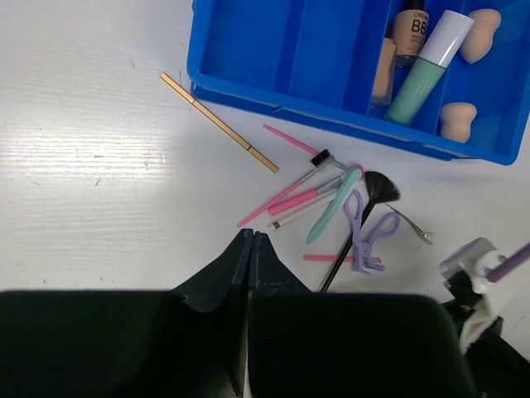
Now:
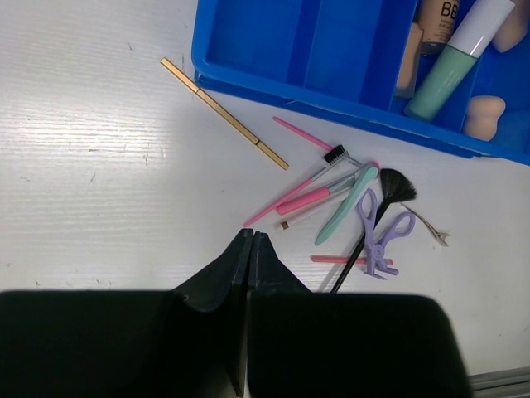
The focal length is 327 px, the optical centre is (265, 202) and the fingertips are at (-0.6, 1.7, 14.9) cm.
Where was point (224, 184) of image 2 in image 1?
[219, 187]
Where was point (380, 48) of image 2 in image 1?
[358, 61]
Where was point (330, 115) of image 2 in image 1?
[315, 122]
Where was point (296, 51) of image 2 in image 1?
[282, 64]
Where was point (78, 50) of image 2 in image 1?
[86, 67]
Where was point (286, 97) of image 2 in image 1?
[274, 105]
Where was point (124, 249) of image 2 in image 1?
[126, 248]
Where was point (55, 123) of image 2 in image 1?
[64, 132]
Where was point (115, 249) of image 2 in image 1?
[118, 248]
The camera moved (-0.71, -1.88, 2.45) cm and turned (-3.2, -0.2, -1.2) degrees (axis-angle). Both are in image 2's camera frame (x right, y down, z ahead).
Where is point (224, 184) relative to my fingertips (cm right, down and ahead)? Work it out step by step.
Match in image 1: (219, 187)
Lens distortion: small
Without the rotation = (219, 187) rotated by (3.2, 0.2, 1.2) degrees = (220, 168)
Disparity in y = 168 - 184 = -16 px
Pixels from centre = 168 - 202 = -34 px
Depth = (focal length * move down - pixels from centre * move ahead) / disparity = (327 * (-1.88) - (-34) * 2.45) / (-16) = (-614.76 - (-83.3)) / (-16) = -531.46 / (-16) = 33.2 cm
Right of the camera = (x - centre x) * depth / focal length = (224 - 265) * 33.2 / 327 = -4.2 cm
Down from the camera = (y - centre y) * depth / focal length = (184 - 202) * 33.2 / 327 = -1.8 cm
Offset = (right, down, depth) - fingertips = (-4.2, -1.8, 33.2) - (-0.6, 1.7, 14.9) = (-3.6, -3.5, 18.3) cm
Is that point where the fingertips would close? no
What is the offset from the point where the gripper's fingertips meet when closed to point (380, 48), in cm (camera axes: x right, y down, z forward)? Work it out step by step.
Match in image 1: (358, 61)
Lens distortion: small
Without the rotation = (358, 61) rotated by (3.2, 0.2, 1.2) degrees = (365, 41)
Disparity in x = 365 - 380 = -15 px
Pixels from centre = 365 - 265 = 100 px
Depth = (focal length * move right - pixels from centre * move ahead) / disparity = (327 * (-0.71) - 100 * 2.45) / (-15) = (-232.17 - 245) / (-15) = -477.17 / (-15) = 31.8 cm
Right of the camera: about 11.4 cm
Down from the camera: about -15.1 cm
Offset = (right, down, depth) - fingertips = (11.4, -15.1, 31.8) - (-0.6, 1.7, 14.9) = (12.0, -16.8, 16.9) cm
Is that point where the fingertips would close? no
